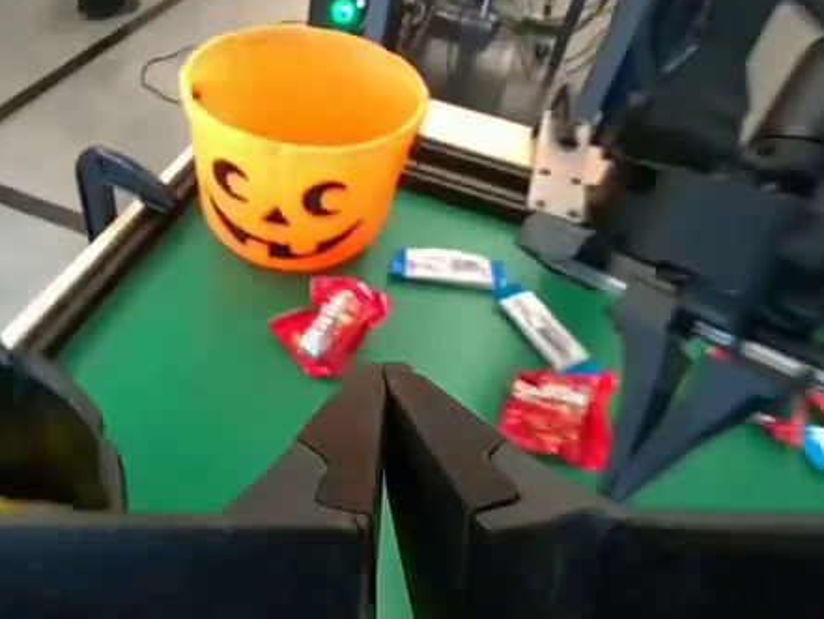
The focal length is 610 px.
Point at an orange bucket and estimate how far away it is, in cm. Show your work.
Pixel: (303, 101)
Endpoints: (241, 255), (327, 30)
Size in pixels = sqrt((327 - 241)**2 + (255 - 30)**2) = 241 px
True size ~ 19.7 cm
Distance = focal length * true size / size in pixels = 610 * 19.7 / 241 = 49.9 cm
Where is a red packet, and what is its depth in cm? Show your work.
Pixel: (320, 331)
Endpoints: (293, 360), (366, 284)
Size in pixels = sqrt((366 - 293)**2 + (360 - 284)**2) = 105 px
True size ~ 7.4 cm
Distance = focal length * true size / size in pixels = 610 * 7.4 / 105 = 43.0 cm
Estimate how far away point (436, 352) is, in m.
0.449
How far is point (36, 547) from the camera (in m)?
0.035
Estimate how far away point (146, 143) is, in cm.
203.1
